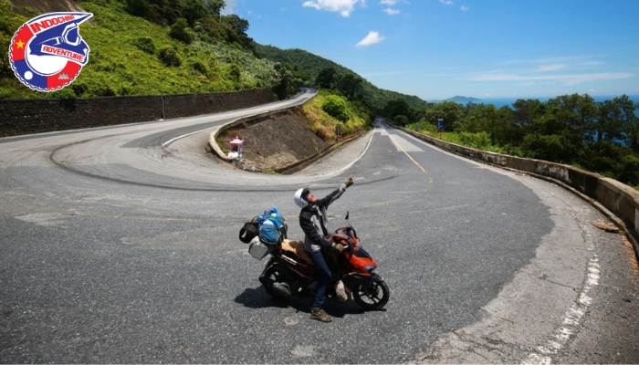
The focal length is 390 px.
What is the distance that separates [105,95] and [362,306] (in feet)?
101

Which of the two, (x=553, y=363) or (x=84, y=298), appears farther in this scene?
(x=84, y=298)

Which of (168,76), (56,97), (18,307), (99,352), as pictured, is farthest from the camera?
(168,76)

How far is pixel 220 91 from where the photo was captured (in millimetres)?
51062

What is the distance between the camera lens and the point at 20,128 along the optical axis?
71.7ft

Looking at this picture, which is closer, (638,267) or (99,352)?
(99,352)

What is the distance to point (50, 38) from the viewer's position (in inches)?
1067

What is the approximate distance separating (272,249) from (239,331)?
1114 millimetres

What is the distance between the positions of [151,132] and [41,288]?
72.8 ft

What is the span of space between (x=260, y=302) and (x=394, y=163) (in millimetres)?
23242

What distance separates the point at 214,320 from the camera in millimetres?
4785

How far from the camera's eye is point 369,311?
5230mm

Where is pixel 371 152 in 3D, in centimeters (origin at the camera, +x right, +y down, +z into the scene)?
(524, -296, 3856)

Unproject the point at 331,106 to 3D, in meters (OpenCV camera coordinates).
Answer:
(2.10, -12.97, 65.75)

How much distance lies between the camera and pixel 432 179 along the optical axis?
59.0ft

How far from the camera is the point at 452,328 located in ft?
15.7

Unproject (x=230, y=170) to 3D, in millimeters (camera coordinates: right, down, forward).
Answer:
(-4193, -581, 18203)

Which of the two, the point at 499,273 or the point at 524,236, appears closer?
the point at 499,273

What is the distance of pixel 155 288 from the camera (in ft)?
18.0

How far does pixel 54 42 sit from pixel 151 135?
36.2ft

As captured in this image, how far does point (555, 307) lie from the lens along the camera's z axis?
538cm

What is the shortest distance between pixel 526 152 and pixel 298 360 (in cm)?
7081

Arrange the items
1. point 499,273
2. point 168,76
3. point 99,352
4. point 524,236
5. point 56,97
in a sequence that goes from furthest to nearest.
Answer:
point 168,76
point 56,97
point 524,236
point 499,273
point 99,352
